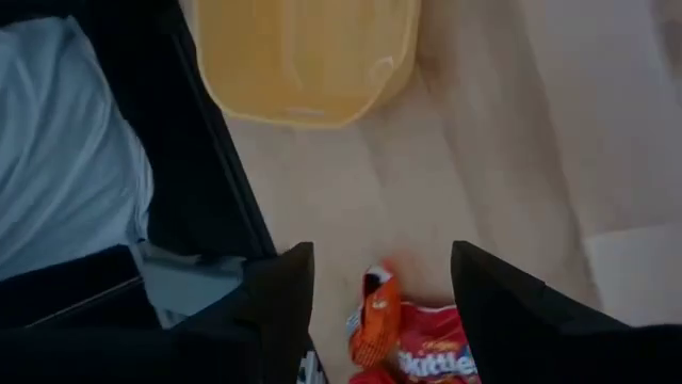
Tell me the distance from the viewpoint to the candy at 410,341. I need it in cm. 20.3
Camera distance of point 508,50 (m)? 0.157
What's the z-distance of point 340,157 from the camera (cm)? 21.5
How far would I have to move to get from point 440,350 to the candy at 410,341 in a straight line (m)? 0.017
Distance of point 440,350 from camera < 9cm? Nope.
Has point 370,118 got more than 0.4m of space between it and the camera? Nope.
